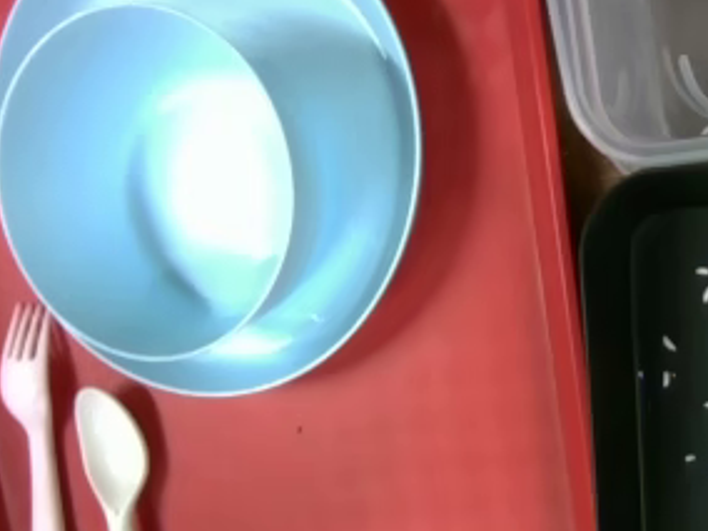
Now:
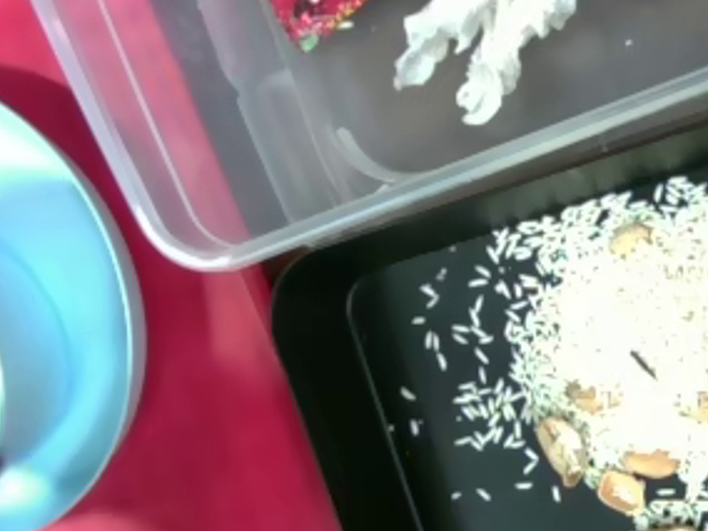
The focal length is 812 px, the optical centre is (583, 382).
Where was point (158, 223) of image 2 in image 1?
[580, 94]
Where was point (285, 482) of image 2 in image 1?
[511, 403]
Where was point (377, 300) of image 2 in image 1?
[666, 241]
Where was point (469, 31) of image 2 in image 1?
out of view
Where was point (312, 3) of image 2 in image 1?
out of view
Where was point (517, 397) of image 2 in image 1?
out of view
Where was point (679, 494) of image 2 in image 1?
out of view
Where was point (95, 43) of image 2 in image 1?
out of view
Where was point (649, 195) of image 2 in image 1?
out of view
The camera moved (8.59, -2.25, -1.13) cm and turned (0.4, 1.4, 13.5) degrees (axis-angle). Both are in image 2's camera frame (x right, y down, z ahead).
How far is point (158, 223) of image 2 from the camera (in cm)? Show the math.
In image 1: (580, 94)
Lens distortion: small
With the camera's turn undone = (580, 94) rotated by (-0.4, -1.4, -13.5) degrees = (494, 111)
Parallax in x = 494 − 158 = 336 px
Pixels from centre = 494 − 583 = -89 px
Depth = (focal length × move right − pixels from centre × move ahead) ÷ parallax = (812 × 8.59 − (-89) × (-1.13)) ÷ 336 = (6975.08 − 100.57) ÷ 336 = 6874.51 ÷ 336 = 20.5 cm
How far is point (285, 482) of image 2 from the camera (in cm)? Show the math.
In image 1: (511, 403)
Lens distortion: small
With the camera's turn undone = (511, 403) rotated by (-0.4, -1.4, -13.5) degrees = (499, 427)
Parallax in x = 499 − 285 = 214 px
Pixels from centre = 499 − 583 = -84 px
Depth = (focal length × move right − pixels from centre × move ahead) ÷ parallax = (812 × 8.59 − (-84) × (-1.13)) ÷ 214 = (6975.08 − 94.92) ÷ 214 = 6880.16 ÷ 214 = 32.2 cm
